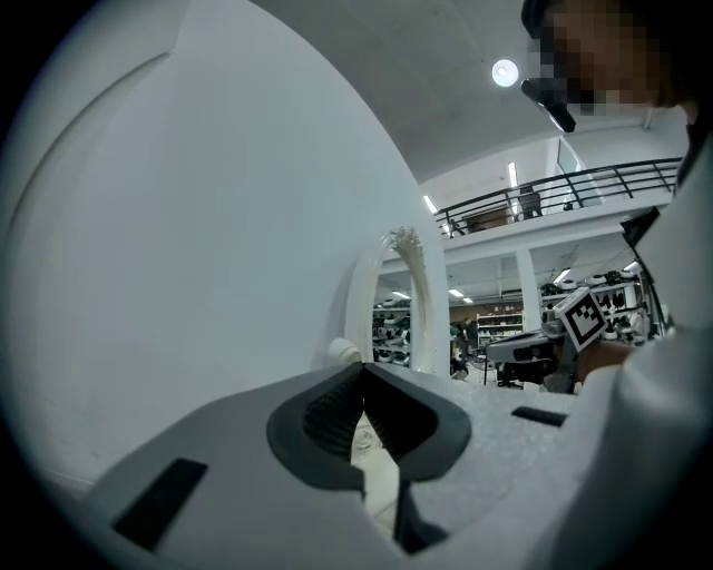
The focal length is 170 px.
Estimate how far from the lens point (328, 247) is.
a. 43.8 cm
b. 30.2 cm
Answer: a. 43.8 cm
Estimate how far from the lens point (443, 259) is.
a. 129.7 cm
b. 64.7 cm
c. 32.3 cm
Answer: a. 129.7 cm
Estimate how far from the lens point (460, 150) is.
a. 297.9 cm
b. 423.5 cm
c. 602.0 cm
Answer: a. 297.9 cm
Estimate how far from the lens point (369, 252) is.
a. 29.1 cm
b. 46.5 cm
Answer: b. 46.5 cm
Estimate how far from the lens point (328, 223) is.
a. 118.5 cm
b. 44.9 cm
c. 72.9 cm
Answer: b. 44.9 cm
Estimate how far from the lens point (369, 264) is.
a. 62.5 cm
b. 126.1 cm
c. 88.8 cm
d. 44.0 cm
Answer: d. 44.0 cm
